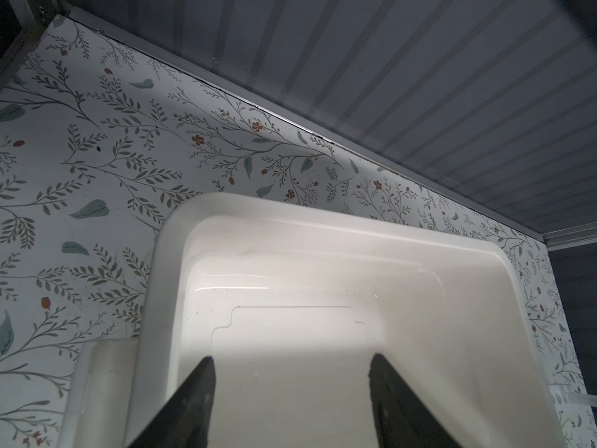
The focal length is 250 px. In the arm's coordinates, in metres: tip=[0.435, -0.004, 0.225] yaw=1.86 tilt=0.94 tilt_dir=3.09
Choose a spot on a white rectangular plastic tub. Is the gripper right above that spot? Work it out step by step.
White rectangular plastic tub: at (287, 290)
Spot straight below the gripper: (206, 351)
Gap right in the image ≈ 0.092 m
Gap up in the image ≈ 0.065 m
Image right, in the arm's axes = (cos(yaw), sin(yaw)) = (cos(1.86), sin(1.86)) = (-0.285, 0.958)
Image up, in the arm's axes = (-sin(yaw), cos(yaw)) = (-0.958, -0.285)
Move = gap right × image right + gap up × image up = 0.092 × (-0.285, 0.958) + 0.065 × (-0.958, -0.285) = (-0.088, 0.070) m
New position = tip + move = (0.435, -0.004) + (-0.088, 0.070) = (0.347, 0.066) m
Length of the move = √((-0.088)² + 0.070²) = 0.112 m
Lined up (within 0.02 m)? 0.112 ≥ 0.02, so no
